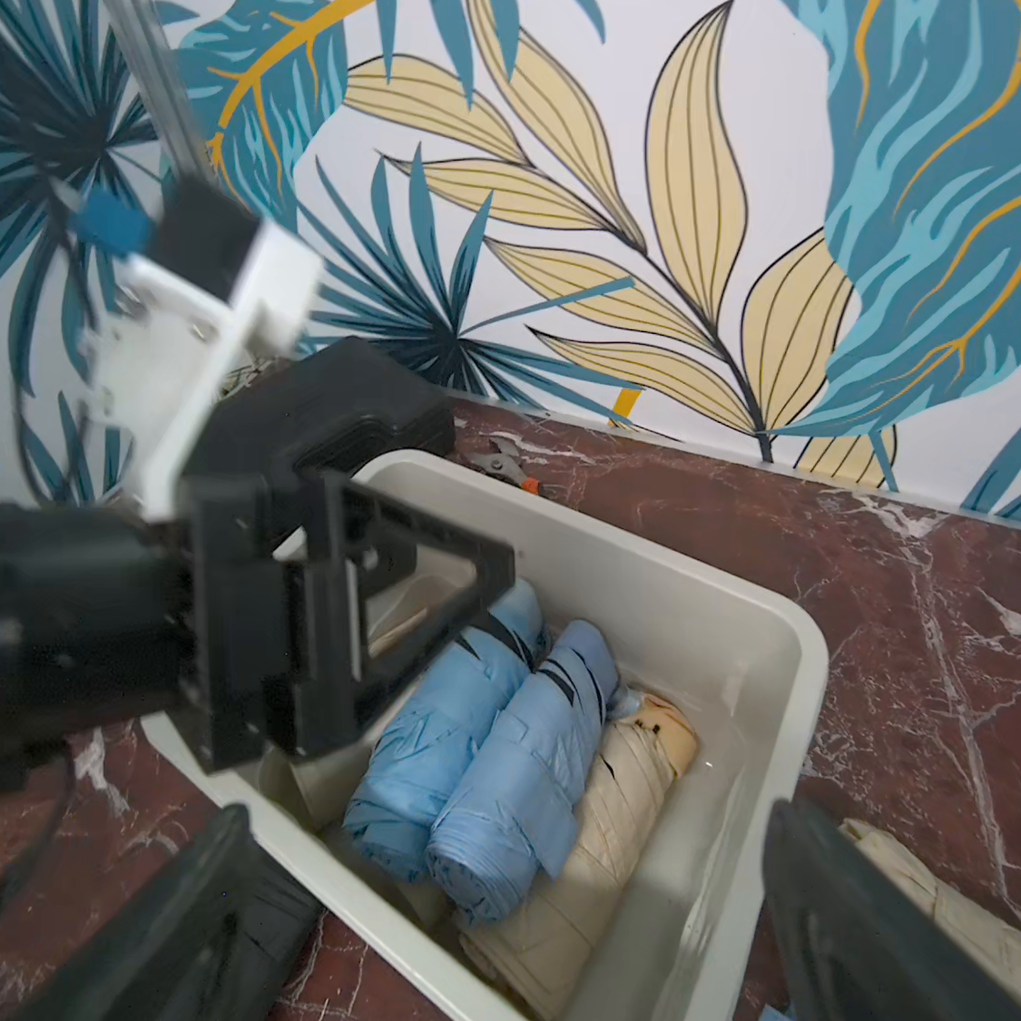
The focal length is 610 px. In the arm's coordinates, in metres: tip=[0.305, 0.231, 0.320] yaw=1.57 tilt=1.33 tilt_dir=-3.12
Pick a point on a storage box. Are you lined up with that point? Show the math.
Storage box: pixel (711, 642)
Where the gripper would land if lowered vertically: below the picture
Offset right in the picture ≈ 0.095 m
Offset up in the picture ≈ 0.173 m
Picture right, in the arm's axes = (cos(yaw), sin(yaw)) = (cos(1.57), sin(1.57)) = (0.001, 1.000)
Picture up, in the arm's axes = (-sin(yaw), cos(yaw)) = (-1.000, 0.001)
Move = offset right × picture right + offset up × picture up = 0.095 × (0.001, 1.000) + 0.173 × (-1.000, 0.001) = (-0.173, 0.095) m
New position = tip + move = (0.305, 0.231) + (-0.173, 0.095) = (0.132, 0.326) m
Distance to move = √((-0.173)² + 0.095²) = 0.197 m
Lined up (within 0.02 m)? 0.197 ≥ 0.02, so no
